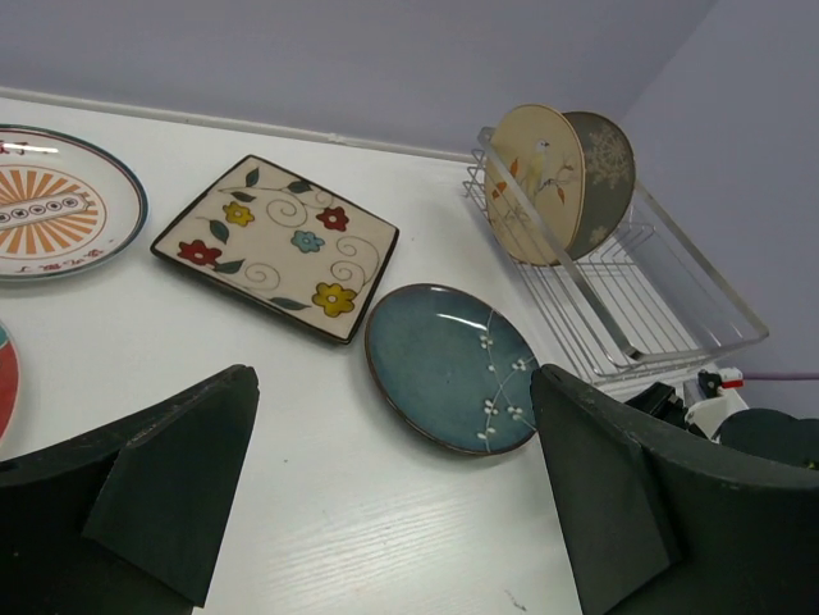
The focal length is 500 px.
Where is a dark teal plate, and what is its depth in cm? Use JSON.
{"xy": [451, 364], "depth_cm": 54.5}
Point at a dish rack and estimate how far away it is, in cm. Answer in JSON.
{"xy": [641, 308], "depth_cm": 79.6}
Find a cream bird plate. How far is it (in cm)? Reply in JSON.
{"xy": [535, 141], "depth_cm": 61.9}
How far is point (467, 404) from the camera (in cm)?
52.0
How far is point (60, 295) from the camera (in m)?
0.422
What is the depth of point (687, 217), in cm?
86.6
